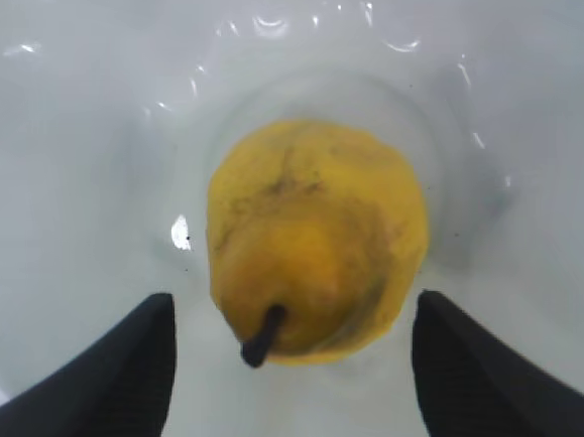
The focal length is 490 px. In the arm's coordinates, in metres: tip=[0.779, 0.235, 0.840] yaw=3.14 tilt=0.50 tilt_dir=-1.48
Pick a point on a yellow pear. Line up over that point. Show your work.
Yellow pear: pixel (317, 238)
Going straight down, the gripper lands at: (294, 327)
Gap right in the picture ≈ 0.006 m
Gap up in the picture ≈ 0.021 m
Picture right, in the arm's axes = (cos(yaw), sin(yaw)) = (cos(3.14), sin(3.14)) = (-1.000, 0.002)
Picture up, in the arm's axes = (-sin(yaw), cos(yaw)) = (-0.002, -1.000)
Move = gap right · picture right + gap up · picture up = 0.006 · (-1.000, 0.002) + 0.021 · (-0.002, -1.000) = (-0.006, -0.021) m
New position = tip + move = (0.779, 0.235) + (-0.006, -0.021) = (0.773, 0.214) m
Length of the move = √((-0.006)² + (-0.021)²) = 0.022 m
Lined up before the move (within 0.02 m)? 0.022 ≥ 0.02, so no
